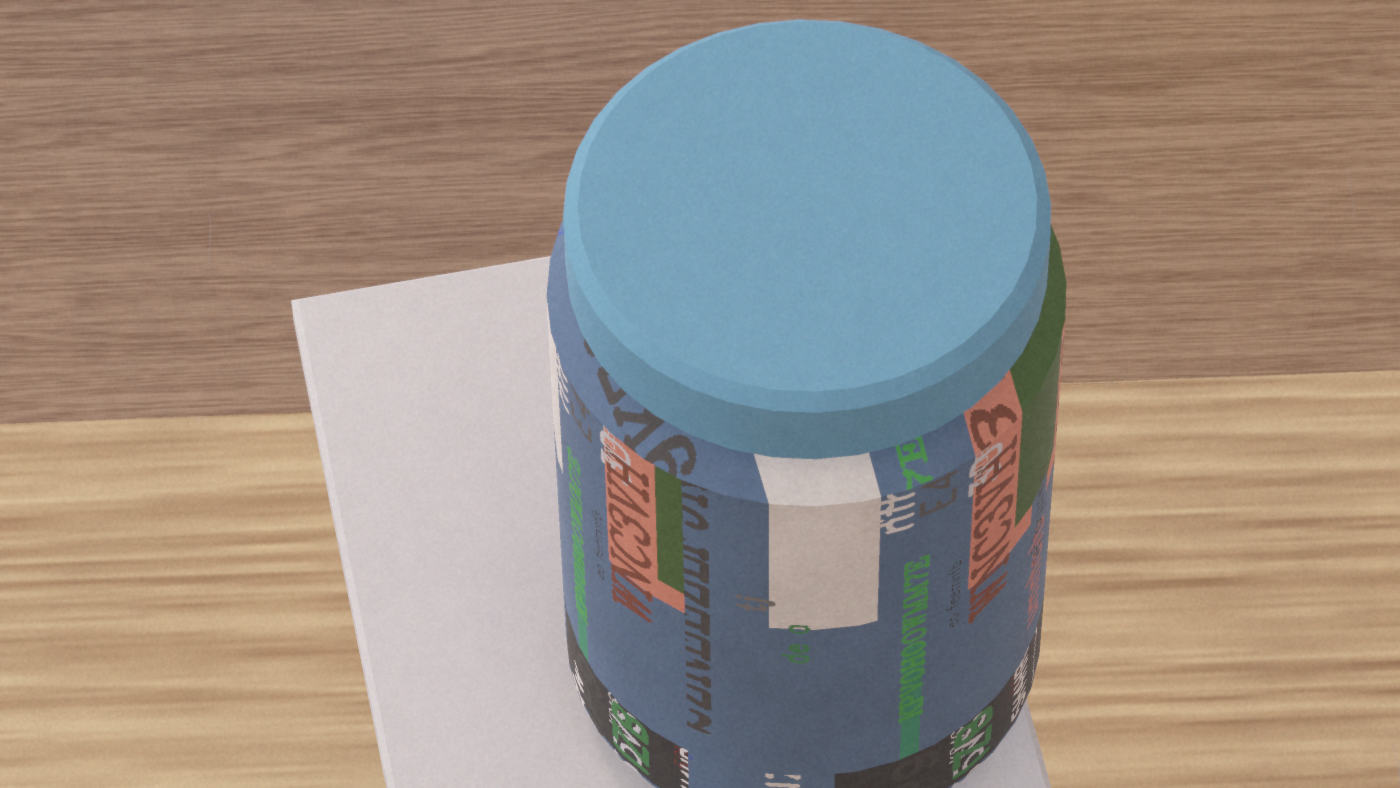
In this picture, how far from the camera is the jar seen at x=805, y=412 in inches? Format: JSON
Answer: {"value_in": 28.5}
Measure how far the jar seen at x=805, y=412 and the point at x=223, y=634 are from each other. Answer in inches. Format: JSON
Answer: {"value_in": 18.6}
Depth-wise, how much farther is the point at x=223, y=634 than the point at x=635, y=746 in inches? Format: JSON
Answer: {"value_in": 14.6}
